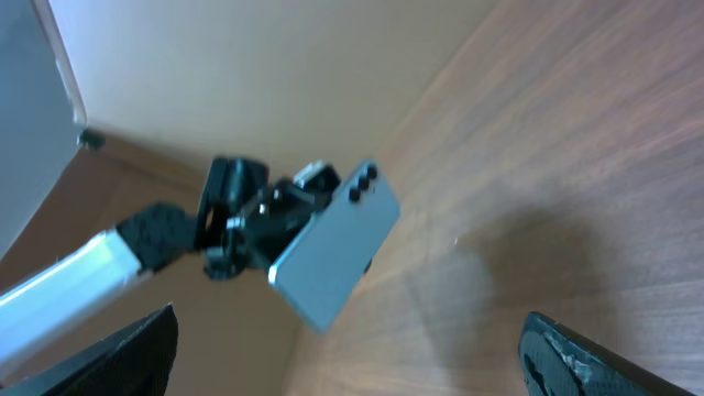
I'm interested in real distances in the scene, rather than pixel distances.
Input: Let me check the distance from pixel column 199, row 326 to pixel column 399, row 182. Use a full sentence.
Output: Between pixel column 199, row 326 and pixel column 399, row 182, the distance is 0.644 metres.
Input: How far does pixel column 374, row 112 lie from the point of view of this shot? Use a full sentence.
Output: The picture puts pixel column 374, row 112 at a depth of 0.779 metres.
Input: How far is pixel column 485, row 39 from pixel column 694, row 246? Use a full sentence.
Output: A string stretched from pixel column 485, row 39 to pixel column 694, row 246 would measure 0.419 metres.
Input: Of the two, pixel column 590, row 109 and pixel column 399, row 182, which is closest to the camera? Use a full sentence.
Output: Comparing how far pixel column 590, row 109 and pixel column 399, row 182 are from the camera, the nearer is pixel column 590, row 109.
Input: What's the camera's distance to pixel column 694, row 246? Use a full sentence.
Output: Relative to the camera, pixel column 694, row 246 sits at a depth of 0.182 metres.
Input: In this picture, how far from the camera is pixel column 494, row 330? Use a full sentence.
Output: The range from the camera to pixel column 494, row 330 is 0.292 metres.
Input: Give me the depth of pixel column 485, row 39. Use a full sentence.
Output: Pixel column 485, row 39 has a depth from the camera of 0.514 metres.
Input: I need to know: is pixel column 199, row 326 over 0.5 metres from the camera? Reply YES or NO.
Output: YES
